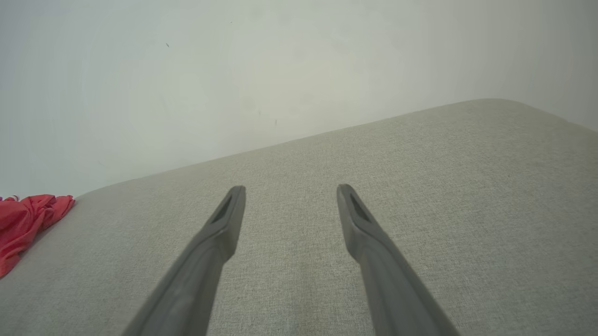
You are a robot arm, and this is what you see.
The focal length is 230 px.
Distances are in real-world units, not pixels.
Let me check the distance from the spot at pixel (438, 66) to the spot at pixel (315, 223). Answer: I get 521mm.
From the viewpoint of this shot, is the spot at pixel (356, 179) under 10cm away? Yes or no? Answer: no
